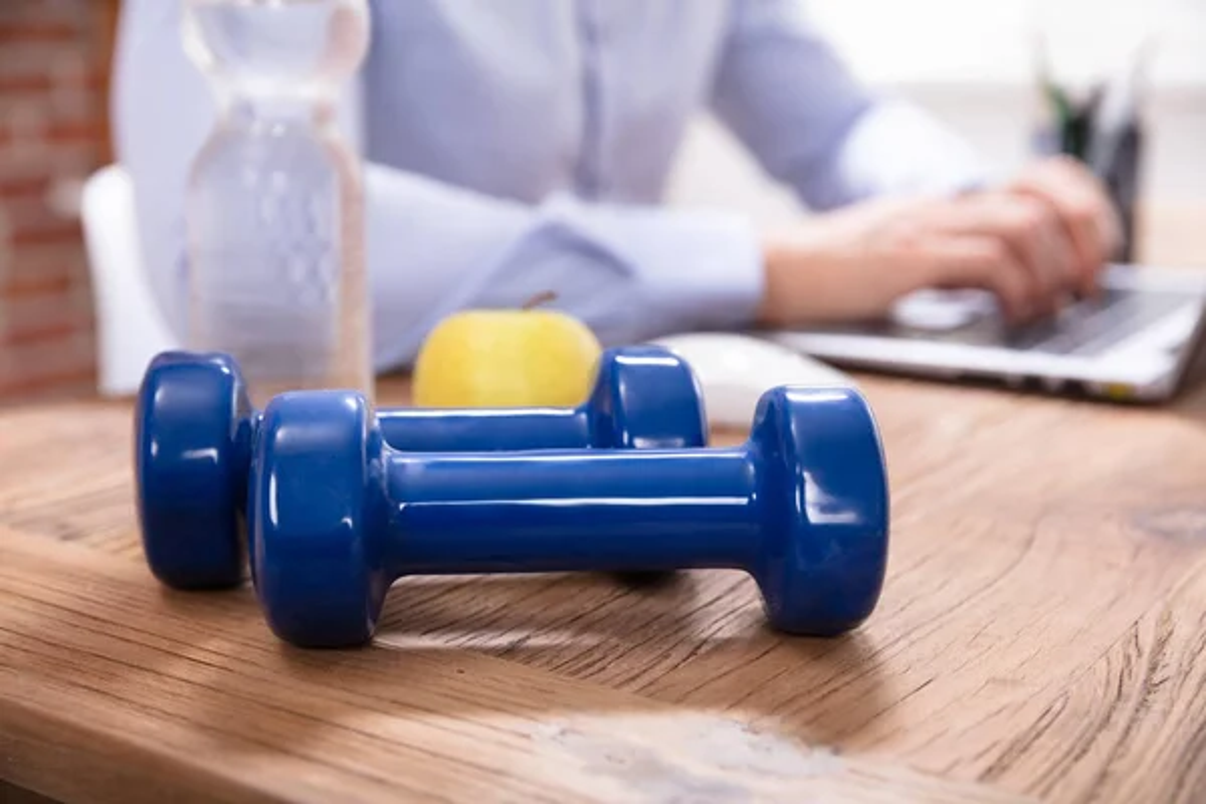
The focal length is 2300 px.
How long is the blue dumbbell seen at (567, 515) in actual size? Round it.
Around 7 inches.
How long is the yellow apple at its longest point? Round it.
Around 3 inches.
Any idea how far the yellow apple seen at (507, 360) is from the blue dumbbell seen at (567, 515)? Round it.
Around 7 inches.
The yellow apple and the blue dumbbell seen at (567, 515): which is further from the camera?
The yellow apple.
